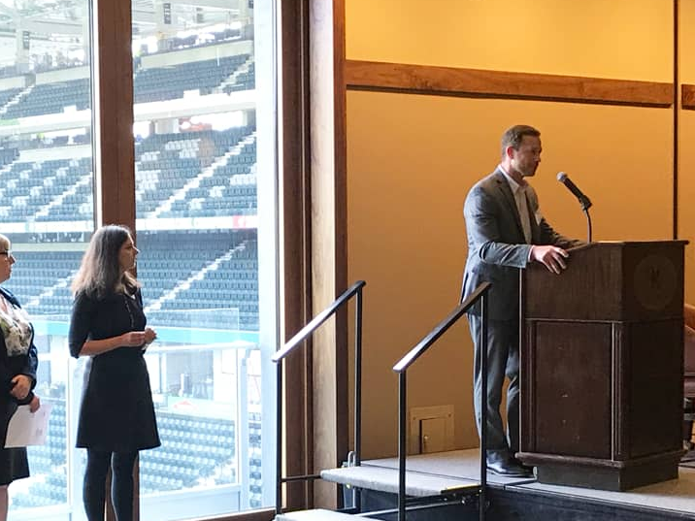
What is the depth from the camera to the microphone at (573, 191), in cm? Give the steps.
Opposite edges: (558, 172), (590, 208)
Real size across the line of sight ≈ 18.5 cm
Size in pixels = √((590 − 558)² + (208 − 172)²) = 48 px
Focal length ≈ 1430 px
Depth = focal length × real size ÷ size in pixels = 1430 × 18.5 ÷ 48 = 551.1 cm
